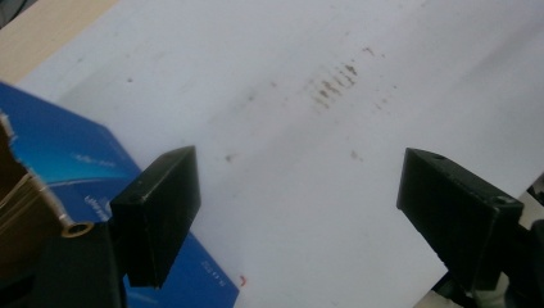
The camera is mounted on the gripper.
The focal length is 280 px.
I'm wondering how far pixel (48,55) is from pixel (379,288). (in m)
0.479 meters.

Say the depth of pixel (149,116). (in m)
0.327 meters.

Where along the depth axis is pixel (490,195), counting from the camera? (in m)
0.069 meters.

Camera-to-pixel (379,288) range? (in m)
0.299 meters.

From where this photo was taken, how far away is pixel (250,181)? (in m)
0.316 meters.

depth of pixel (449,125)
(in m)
0.323 meters.

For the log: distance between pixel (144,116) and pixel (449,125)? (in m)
0.359 meters.

